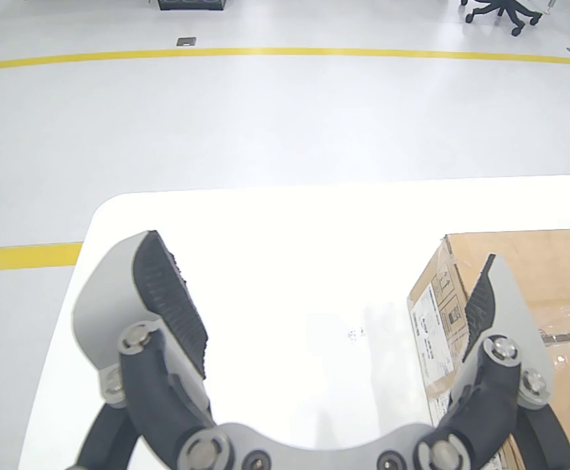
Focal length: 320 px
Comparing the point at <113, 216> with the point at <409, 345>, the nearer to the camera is the point at <409, 345>.
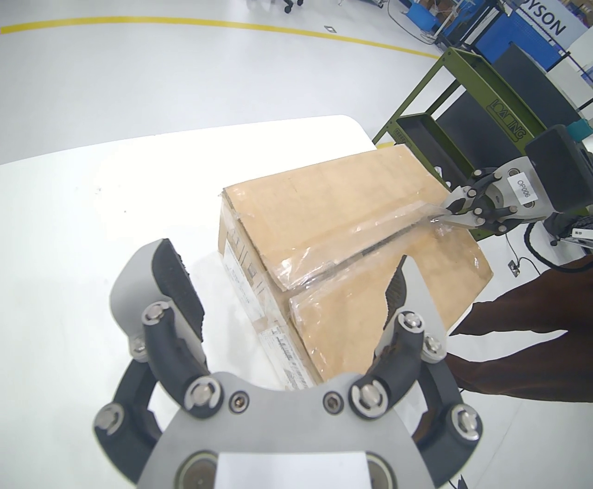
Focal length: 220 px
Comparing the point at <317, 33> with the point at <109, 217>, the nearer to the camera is the point at <109, 217>.
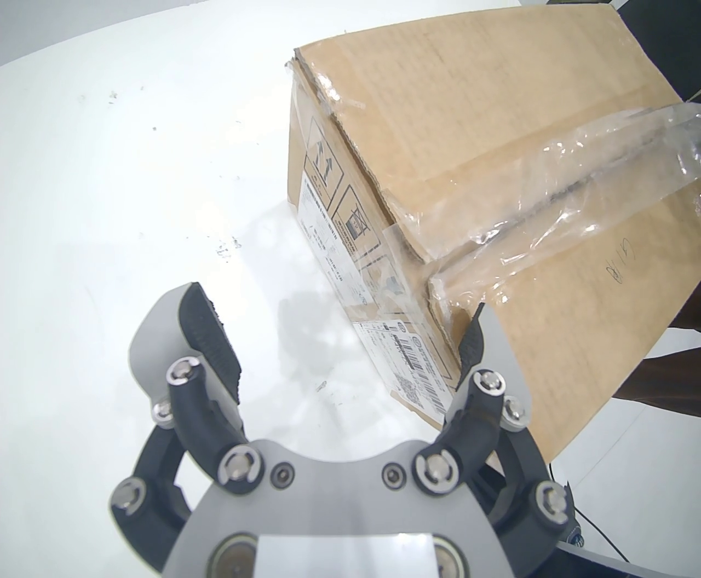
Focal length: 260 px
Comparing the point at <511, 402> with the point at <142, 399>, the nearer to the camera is the point at <511, 402>.
